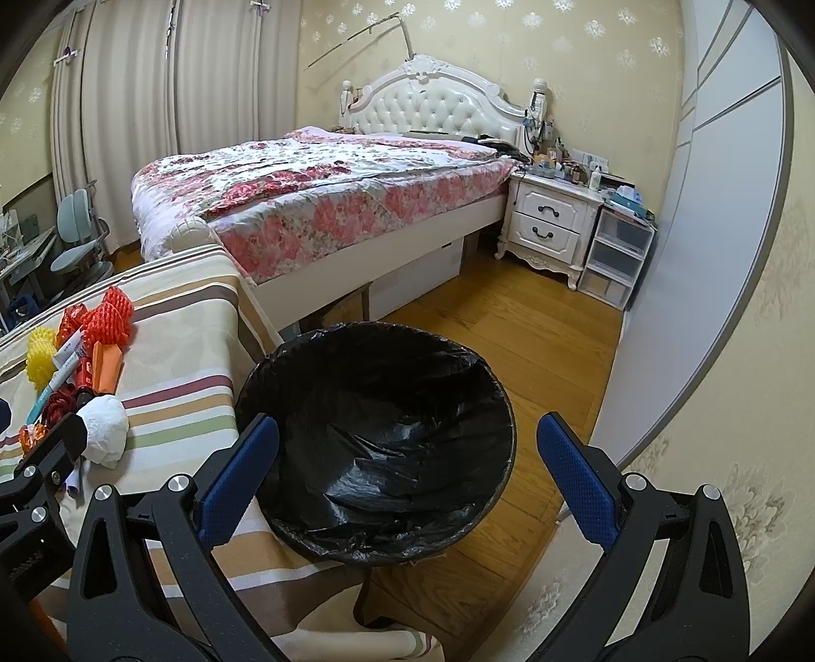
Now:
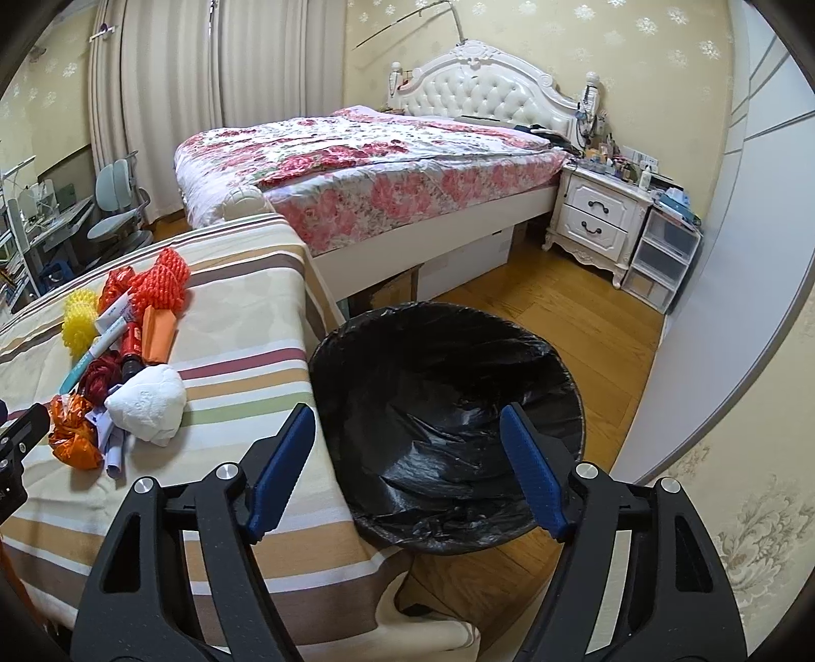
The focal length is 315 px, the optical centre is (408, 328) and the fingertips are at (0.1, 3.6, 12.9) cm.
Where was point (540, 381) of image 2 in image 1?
[471, 392]
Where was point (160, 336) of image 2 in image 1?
[107, 369]
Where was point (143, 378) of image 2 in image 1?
[91, 407]
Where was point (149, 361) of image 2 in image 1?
[98, 392]
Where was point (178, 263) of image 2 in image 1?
[121, 300]
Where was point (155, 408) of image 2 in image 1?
[101, 434]
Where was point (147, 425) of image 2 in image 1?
[96, 448]
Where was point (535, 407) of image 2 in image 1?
[468, 418]
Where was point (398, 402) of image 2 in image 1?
[338, 421]
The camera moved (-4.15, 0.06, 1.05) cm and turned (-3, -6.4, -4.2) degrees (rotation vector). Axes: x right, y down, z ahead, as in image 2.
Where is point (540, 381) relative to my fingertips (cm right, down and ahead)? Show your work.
Same point in image 1: (471, 392)
Lens distortion: too large to triangulate
Depth by eye ≈ 31.7 cm
Right of the camera ≈ 14.3 cm
Down from the camera ≈ 5.7 cm
Offset = (right, down, depth) - fingertips = (14.3, 5.7, 31.7) - (0.1, 3.6, 12.9) = (14.2, 2.1, 18.8) cm
Between the fingers? no
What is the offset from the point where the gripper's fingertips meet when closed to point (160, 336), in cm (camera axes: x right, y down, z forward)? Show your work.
Same point in image 1: (107, 369)
Lens distortion: too large to triangulate
Depth by eye ≈ 19.7 cm
Right of the camera ≈ -20.2 cm
Down from the camera ≈ 0.6 cm
Offset = (right, down, depth) - fingertips = (-20.2, 0.6, 19.7) - (0.1, 3.6, 12.9) = (-20.3, -3.0, 6.8) cm
Between the fingers? no
